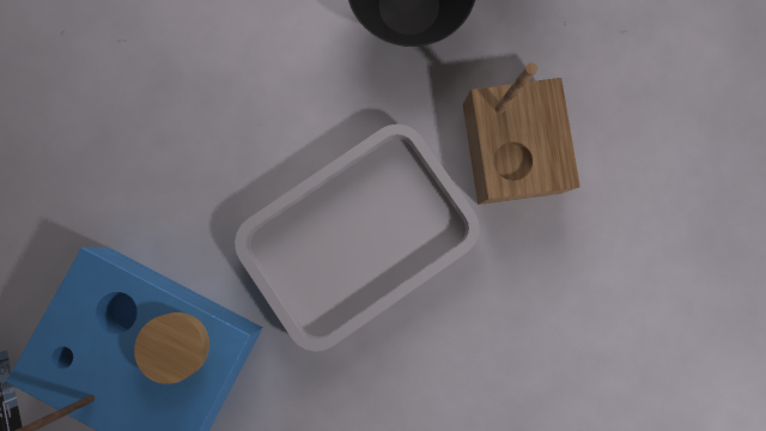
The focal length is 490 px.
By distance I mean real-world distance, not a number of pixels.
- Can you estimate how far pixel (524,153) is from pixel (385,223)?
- 105 mm
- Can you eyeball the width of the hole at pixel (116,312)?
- 27 mm
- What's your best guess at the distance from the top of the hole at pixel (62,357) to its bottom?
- 15 mm
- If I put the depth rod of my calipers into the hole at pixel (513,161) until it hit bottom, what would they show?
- 7 mm
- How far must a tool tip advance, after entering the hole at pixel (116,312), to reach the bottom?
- 21 mm
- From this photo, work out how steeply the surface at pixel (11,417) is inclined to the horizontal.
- 90 deg
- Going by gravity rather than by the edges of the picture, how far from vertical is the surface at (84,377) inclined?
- 90 deg
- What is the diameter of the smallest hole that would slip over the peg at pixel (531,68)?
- 6 mm
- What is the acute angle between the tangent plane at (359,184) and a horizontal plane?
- 0 deg
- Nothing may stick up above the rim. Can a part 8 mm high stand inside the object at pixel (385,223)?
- yep
